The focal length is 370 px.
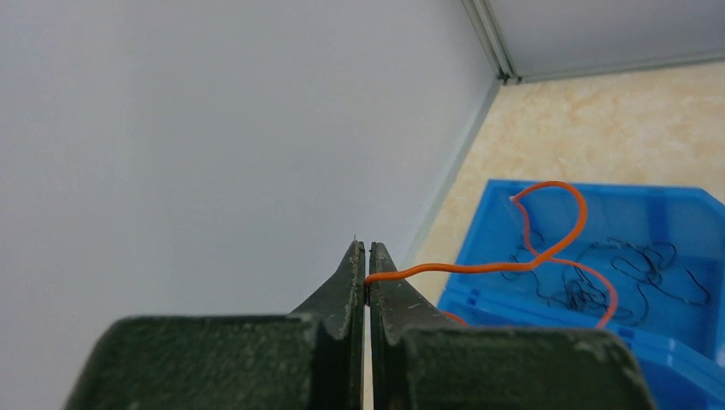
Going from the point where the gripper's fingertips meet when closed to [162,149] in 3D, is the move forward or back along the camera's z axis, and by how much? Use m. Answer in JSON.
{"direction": "forward", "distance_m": 0.219}

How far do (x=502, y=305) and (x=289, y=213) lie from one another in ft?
0.903

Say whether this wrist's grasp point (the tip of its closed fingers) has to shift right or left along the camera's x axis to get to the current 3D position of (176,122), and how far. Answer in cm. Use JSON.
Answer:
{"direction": "left", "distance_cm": 19.6}

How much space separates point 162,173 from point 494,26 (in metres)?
0.633

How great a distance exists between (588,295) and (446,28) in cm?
48.7

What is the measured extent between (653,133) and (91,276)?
681mm

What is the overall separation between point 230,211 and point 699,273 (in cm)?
50.6

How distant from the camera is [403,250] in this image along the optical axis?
635 mm

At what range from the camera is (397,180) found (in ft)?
1.991

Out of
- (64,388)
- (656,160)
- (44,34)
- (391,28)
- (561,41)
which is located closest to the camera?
(44,34)

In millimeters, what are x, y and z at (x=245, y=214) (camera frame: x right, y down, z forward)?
(-145, 12, 437)

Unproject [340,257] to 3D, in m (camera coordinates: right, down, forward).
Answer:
(-0.041, 0.077, 0.546)

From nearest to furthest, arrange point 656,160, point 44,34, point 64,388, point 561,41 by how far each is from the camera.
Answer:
point 44,34 → point 64,388 → point 656,160 → point 561,41

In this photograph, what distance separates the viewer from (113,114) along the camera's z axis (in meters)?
0.337

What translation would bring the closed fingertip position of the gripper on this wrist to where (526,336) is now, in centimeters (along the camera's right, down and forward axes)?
(1.4, -0.7, -11.6)

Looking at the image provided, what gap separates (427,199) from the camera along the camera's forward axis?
0.663 m

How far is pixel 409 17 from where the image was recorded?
0.580 m

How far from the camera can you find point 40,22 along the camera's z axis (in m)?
0.297

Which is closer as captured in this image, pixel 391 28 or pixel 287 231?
pixel 287 231

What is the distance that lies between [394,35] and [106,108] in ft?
1.314

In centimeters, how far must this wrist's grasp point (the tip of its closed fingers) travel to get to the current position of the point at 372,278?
4.4

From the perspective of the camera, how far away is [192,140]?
387 mm

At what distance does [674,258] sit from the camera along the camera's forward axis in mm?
394

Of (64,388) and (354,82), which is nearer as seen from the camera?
(64,388)

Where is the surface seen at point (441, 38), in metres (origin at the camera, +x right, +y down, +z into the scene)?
(0.127, -0.290, 0.641)

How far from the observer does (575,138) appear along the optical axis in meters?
0.559

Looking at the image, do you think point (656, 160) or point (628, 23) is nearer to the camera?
point (656, 160)
